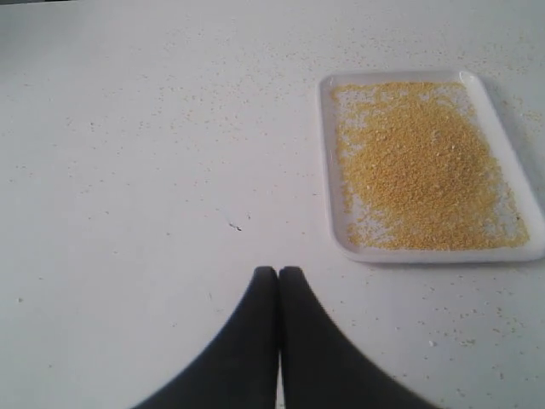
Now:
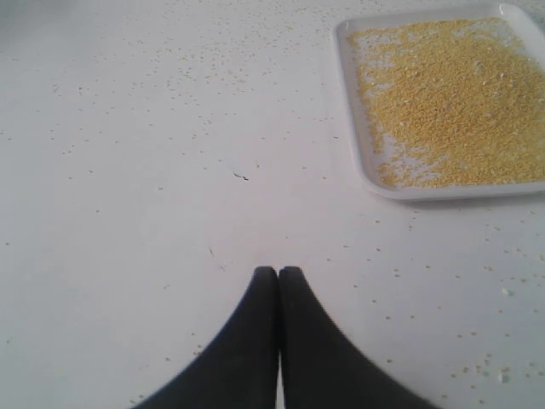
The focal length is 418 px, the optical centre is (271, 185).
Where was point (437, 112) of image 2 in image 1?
[397, 178]
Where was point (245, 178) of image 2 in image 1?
[238, 228]
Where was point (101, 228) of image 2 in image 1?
[119, 269]
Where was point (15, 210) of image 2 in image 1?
[44, 246]
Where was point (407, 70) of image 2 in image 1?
[377, 133]
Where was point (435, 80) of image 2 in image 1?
[399, 146]
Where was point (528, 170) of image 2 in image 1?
[461, 240]
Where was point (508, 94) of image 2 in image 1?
[456, 166]
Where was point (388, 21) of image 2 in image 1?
[366, 79]
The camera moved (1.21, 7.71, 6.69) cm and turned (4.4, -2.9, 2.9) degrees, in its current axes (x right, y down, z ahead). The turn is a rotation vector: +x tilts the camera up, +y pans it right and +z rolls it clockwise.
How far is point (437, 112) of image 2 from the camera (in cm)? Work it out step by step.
Match in image 1: (397, 178)
Lens distortion: small
Without the rotation = (397, 178) rotated by (-4.4, 2.9, -2.9) degrees = (421, 203)
Disparity in y = 203 - 112 = 91 px
Pixels from centre = 203 - 185 = 18 px
Depth = (focal length · move down - pixels from centre · move ahead) / disparity = (418 · 7.71 - 18 · 6.69) / 91 = (3222.78 - 120.42) / 91 = 3102.36 / 91 = 34.1 cm
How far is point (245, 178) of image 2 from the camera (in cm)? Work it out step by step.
Match in image 1: (238, 228)
Lens distortion: small
Without the rotation = (238, 228) rotated by (-4.4, 2.9, -2.9) degrees = (262, 262)
Disparity in y = 262 - 178 = 84 px
Pixels from centre = 262 - 185 = 77 px
Depth = (focal length · move down - pixels from centre · move ahead) / disparity = (418 · 7.71 - 77 · 6.69) / 84 = (3222.78 - 515.13) / 84 = 2707.65 / 84 = 32.2 cm
